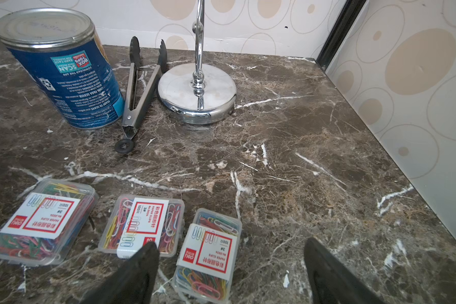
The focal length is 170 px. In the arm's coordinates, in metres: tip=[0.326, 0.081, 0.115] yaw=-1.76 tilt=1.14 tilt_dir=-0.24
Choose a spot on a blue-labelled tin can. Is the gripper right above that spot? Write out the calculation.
Blue-labelled tin can: at (50, 38)
Going straight down, the gripper lands at: (222, 269)
Gap right in the image ~ -0.188 m
Gap up in the image ~ 0.169 m
Image right, in the arm's axes = (cos(yaw), sin(yaw)) = (cos(-1.76), sin(-1.76)) = (-0.188, -0.982)
Image up, in the arm's axes = (-sin(yaw), cos(yaw)) = (0.982, -0.188)
Move = gap right * image right + gap up * image up = -0.188 * (-0.188, -0.982) + 0.169 * (0.982, -0.188) = (0.201, 0.153) m
New position = tip + move = (0.326, 0.081) + (0.201, 0.153) = (0.527, 0.234) m
Distance to move = sqrt(0.201**2 + 0.153**2) = 0.253 m
Lined up (within 0.02 m)? 0.253 >= 0.02, so no
